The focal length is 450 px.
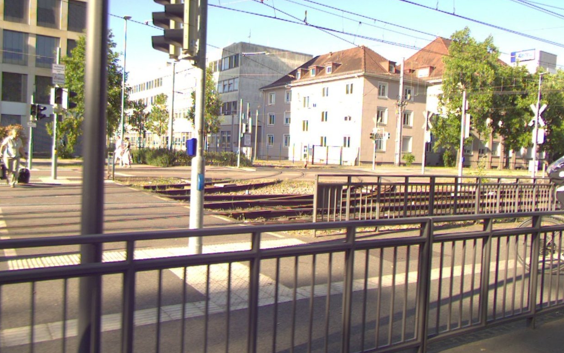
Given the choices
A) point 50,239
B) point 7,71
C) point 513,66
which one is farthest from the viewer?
point 513,66

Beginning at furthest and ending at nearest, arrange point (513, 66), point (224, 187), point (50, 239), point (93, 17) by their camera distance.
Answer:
1. point (513, 66)
2. point (224, 187)
3. point (50, 239)
4. point (93, 17)

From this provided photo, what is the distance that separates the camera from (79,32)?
1981 mm

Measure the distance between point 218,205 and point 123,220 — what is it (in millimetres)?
3952

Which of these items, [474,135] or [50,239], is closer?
[50,239]

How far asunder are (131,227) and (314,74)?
174 ft

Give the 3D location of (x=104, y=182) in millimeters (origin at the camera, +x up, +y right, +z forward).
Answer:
(-201, -5783, 14262)

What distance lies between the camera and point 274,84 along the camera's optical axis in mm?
64218

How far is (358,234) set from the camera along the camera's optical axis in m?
7.66

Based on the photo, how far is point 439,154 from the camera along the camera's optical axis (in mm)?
62564

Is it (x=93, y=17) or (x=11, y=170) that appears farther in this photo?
(x=11, y=170)

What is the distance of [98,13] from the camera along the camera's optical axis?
209 cm

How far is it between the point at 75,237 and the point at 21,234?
798 millimetres

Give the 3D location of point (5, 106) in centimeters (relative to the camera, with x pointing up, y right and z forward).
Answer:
(613, -2534, 3893)

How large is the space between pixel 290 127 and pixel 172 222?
54775mm

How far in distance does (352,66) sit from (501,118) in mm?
21870

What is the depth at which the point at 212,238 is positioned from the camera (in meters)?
6.50

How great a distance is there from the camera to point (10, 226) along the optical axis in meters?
6.53

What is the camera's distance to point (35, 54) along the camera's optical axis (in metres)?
40.1

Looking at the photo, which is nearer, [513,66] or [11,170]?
[11,170]

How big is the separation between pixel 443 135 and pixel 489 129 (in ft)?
26.2

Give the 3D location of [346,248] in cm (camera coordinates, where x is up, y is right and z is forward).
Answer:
(-97, 90, 662)

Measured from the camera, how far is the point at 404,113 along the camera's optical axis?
57085 millimetres
